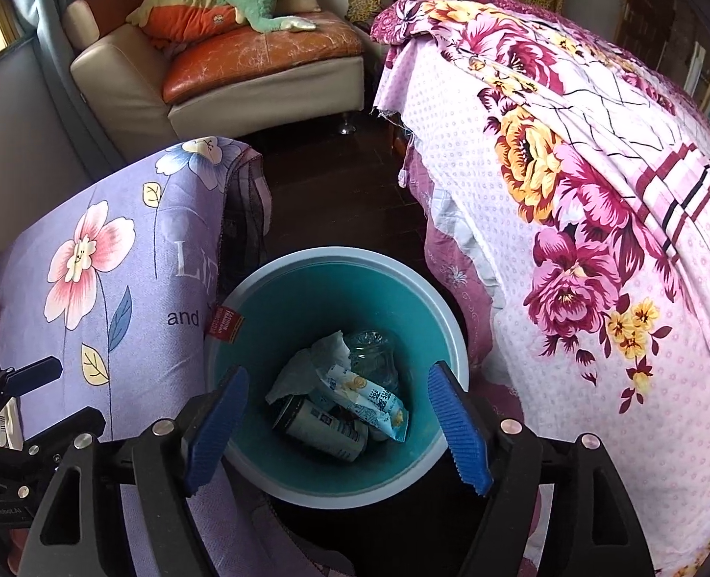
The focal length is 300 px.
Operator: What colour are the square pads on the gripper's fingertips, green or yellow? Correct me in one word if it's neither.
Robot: Blue
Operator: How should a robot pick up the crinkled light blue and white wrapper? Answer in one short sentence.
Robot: Pinch it gently between the fingertips and lift it straight up, as it is light and flexible.
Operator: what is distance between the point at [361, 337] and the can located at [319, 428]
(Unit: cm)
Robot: 12.5cm
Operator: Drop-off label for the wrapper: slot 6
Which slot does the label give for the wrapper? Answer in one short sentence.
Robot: The label gives slot 6 for the wrapper.
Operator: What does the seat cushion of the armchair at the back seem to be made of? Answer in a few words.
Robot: Worn leather or imitation leather
